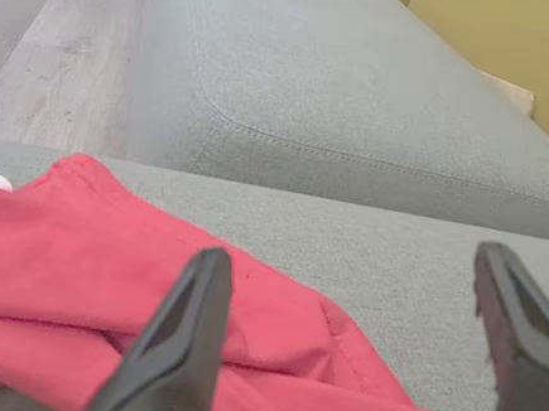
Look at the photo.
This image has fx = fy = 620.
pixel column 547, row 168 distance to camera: 73.9 cm
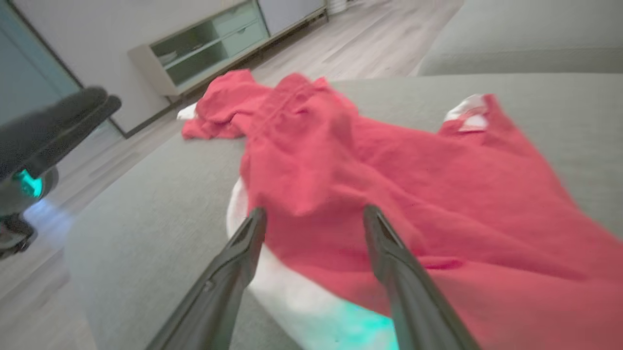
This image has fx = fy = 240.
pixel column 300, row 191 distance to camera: 11.7 cm
